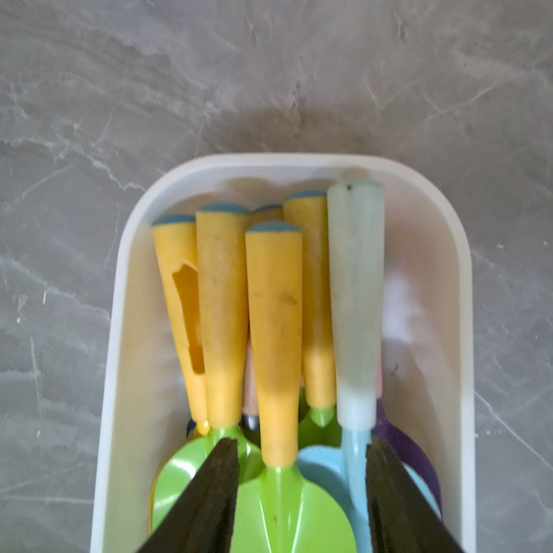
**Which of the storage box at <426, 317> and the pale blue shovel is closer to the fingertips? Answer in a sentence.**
The pale blue shovel is closer.

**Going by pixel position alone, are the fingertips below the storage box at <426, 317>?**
Yes.

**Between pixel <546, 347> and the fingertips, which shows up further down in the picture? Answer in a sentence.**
In the picture, the fingertips appear further down.

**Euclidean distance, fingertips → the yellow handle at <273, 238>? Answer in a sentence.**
Distance is 76 millimeters.

